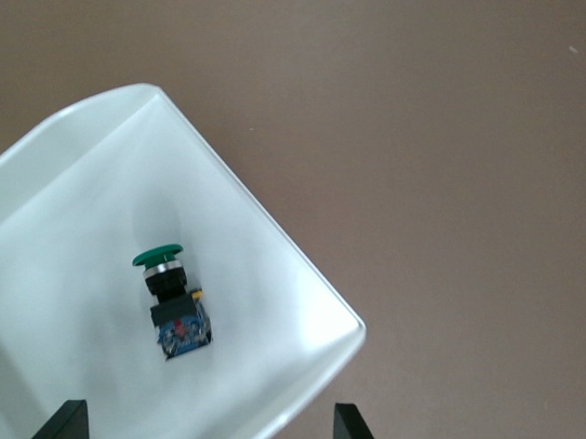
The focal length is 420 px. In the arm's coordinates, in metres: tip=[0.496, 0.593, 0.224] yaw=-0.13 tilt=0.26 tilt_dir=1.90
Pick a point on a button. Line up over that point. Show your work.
Button: at (172, 297)
Spot straight below the gripper: (252, 363)
Error right in the picture ≈ -0.055 m
Error up in the picture ≈ 0.050 m
Picture right, in the arm's axes = (cos(yaw), sin(yaw)) = (cos(-0.13), sin(-0.13)) = (0.992, -0.130)
Picture up, in the arm's axes = (-sin(yaw), cos(yaw)) = (0.130, 0.992)
Move = error right * picture right + error up * picture up = -0.055 * (0.992, -0.130) + 0.050 * (0.130, 0.992) = (-0.048, 0.057) m
Goal = tip + move = (0.496, 0.593) + (-0.048, 0.057) = (0.448, 0.650) m
Distance to move = sqrt((-0.048)^2 + 0.057^2) = 0.075 m
Lined up already (within 0.02 m)? 0.075 >= 0.02, so no
